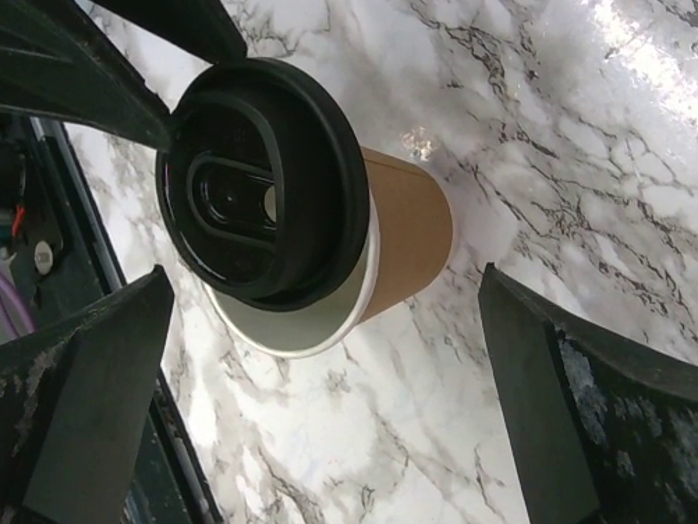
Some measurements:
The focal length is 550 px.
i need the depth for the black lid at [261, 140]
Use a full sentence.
From where the picture was taken, the black lid at [261, 140] is about 172 mm away.
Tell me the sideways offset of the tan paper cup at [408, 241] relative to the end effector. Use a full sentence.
Measured sideways from the fingers, the position of the tan paper cup at [408, 241] is 29 mm right.
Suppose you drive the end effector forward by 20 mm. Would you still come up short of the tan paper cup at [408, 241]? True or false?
True.
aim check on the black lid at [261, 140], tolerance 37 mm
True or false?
True.
